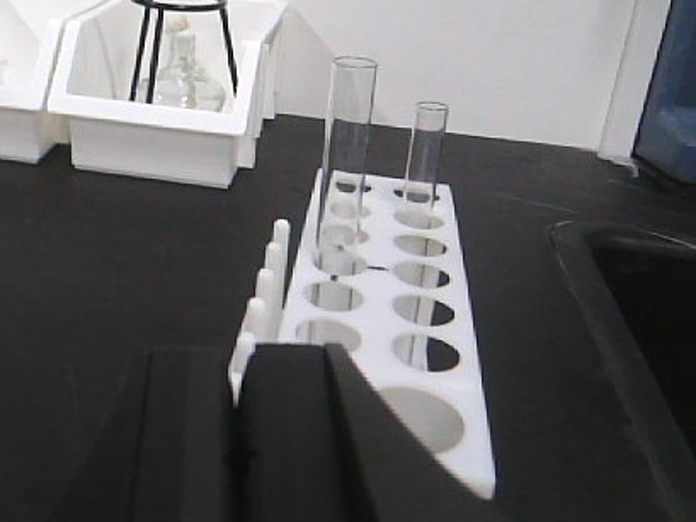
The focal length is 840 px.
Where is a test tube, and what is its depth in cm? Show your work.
Position in the image: (431, 114)
Edges: (417, 203), (433, 102)
Apparent span = sqrt((433 - 417)^2 + (203 - 102)^2) = 102 px
Real span ≈ 4.9 cm
Depth = focal length * real span / apparent span = 840 * 4.9 / 102 = 40.4 cm
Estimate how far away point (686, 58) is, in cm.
74.2
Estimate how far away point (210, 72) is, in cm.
74.4
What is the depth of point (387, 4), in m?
0.798
